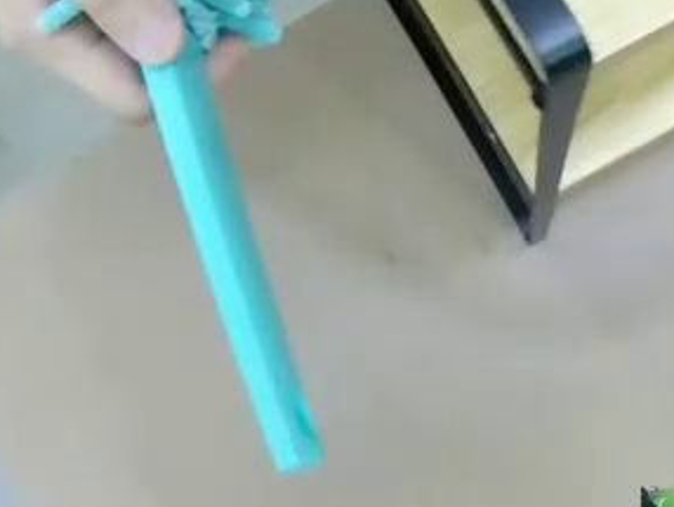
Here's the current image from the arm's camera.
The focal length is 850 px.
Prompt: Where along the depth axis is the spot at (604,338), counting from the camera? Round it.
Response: 49cm

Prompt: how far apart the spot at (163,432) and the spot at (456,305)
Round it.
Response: 21cm

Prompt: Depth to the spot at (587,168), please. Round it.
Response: 35cm

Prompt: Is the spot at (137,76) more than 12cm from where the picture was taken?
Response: yes

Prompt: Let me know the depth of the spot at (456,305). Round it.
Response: 52cm

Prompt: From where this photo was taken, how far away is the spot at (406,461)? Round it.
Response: 51cm

